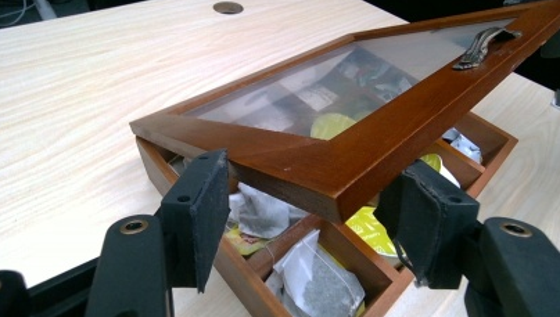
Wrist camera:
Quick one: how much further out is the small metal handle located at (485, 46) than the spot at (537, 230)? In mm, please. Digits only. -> 83
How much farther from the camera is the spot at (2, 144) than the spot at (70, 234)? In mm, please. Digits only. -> 45
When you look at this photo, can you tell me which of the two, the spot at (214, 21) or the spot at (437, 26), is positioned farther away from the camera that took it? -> spot at (214, 21)
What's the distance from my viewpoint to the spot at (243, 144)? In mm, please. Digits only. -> 112
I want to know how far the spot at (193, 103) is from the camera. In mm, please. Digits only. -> 251
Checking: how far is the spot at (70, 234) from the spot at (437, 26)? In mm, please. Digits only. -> 343
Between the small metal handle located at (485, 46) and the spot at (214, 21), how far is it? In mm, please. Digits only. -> 401
